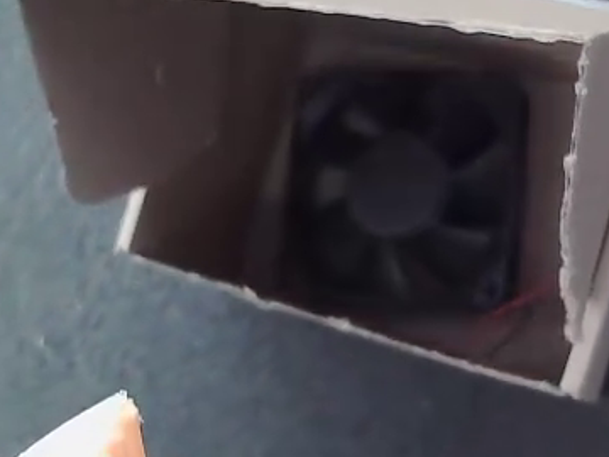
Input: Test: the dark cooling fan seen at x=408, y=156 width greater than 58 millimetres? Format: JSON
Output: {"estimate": true}
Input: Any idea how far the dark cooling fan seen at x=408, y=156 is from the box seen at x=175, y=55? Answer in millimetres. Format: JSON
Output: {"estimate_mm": 107}
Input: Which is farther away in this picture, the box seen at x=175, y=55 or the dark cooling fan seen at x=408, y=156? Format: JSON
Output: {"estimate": "dark cooling fan"}
